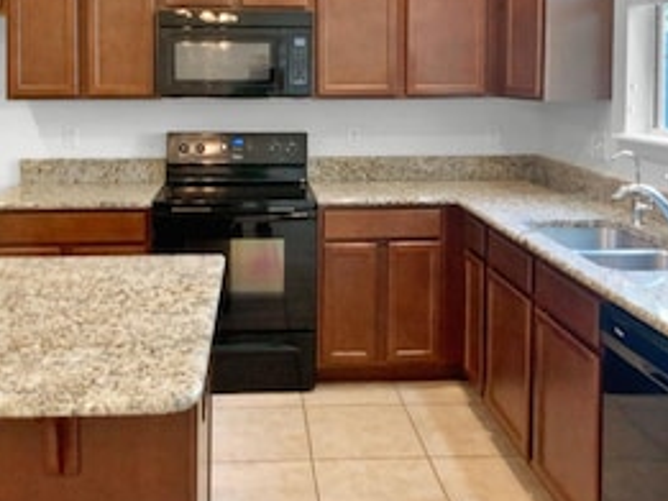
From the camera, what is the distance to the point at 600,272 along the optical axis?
11.5 ft

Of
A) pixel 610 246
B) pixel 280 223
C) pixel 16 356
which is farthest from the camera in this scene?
pixel 280 223

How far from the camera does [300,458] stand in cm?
484

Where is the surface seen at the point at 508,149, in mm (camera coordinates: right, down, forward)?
(851, -494, 6607)

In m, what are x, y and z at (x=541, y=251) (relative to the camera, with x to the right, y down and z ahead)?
(0.63, 0.00, 4.06)

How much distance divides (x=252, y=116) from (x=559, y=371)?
2.93m

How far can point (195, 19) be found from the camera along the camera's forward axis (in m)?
6.08

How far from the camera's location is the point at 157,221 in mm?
5787

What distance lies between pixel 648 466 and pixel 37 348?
1.34 m

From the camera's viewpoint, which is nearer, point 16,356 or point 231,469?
point 16,356

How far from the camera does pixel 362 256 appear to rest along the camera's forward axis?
5904 mm

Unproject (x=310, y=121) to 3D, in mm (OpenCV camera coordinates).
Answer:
(-103, -612, 6540)

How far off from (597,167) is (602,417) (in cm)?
223

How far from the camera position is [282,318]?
19.3 feet

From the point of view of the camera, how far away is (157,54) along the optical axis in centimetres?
611

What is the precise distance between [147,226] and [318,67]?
42.9 inches

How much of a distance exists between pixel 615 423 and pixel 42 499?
1.38 m

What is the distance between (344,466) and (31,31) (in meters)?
2.58

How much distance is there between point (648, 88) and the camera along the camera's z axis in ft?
16.6

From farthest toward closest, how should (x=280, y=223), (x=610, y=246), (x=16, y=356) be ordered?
1. (x=280, y=223)
2. (x=610, y=246)
3. (x=16, y=356)

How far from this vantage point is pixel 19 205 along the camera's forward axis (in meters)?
5.79

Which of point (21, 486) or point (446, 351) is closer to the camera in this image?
point (21, 486)
